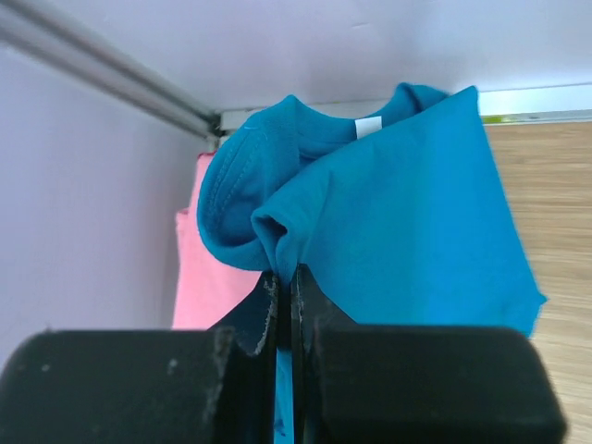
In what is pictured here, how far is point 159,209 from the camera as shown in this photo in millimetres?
381

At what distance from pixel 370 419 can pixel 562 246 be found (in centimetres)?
32.4

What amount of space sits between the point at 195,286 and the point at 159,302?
0.264 feet

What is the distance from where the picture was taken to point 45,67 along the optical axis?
0.846 ft

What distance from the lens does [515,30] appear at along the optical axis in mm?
226

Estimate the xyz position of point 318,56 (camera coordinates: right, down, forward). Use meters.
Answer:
(0.017, -0.131, 0.285)

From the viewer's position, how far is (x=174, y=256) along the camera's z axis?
0.407 meters

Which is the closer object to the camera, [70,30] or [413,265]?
[413,265]

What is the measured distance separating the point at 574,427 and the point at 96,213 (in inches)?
16.37

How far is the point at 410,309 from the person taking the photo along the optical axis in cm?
21.4

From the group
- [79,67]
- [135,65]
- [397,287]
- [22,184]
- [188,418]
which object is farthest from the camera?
[135,65]

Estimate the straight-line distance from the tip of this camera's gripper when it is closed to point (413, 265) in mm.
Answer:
97

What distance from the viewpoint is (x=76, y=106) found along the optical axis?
0.283m

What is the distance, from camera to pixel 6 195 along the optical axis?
240 millimetres

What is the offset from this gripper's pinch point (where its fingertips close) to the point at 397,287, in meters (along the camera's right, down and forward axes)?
(0.061, 0.018, 0.059)

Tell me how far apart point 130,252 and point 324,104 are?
244 mm

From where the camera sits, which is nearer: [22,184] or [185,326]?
[22,184]

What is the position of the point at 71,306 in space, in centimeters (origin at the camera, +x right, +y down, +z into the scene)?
(-18.2, 6.7, 29.1)

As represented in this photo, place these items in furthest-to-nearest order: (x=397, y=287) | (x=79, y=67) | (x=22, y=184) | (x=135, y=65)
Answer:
1. (x=135, y=65)
2. (x=79, y=67)
3. (x=22, y=184)
4. (x=397, y=287)

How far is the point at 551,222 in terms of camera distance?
0.938 ft

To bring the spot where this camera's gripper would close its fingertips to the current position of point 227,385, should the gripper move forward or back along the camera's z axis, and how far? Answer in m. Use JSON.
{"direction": "back", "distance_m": 0.115}

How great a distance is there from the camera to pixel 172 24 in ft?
0.823

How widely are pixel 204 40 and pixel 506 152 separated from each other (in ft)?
0.848

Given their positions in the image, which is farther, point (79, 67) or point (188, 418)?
point (79, 67)

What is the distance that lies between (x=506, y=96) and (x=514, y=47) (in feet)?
0.204

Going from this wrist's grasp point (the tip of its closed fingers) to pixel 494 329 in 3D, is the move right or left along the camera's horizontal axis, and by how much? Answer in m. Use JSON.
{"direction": "right", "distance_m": 0.022}

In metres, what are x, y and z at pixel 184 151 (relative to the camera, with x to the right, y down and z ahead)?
(-0.128, -0.083, 0.413)
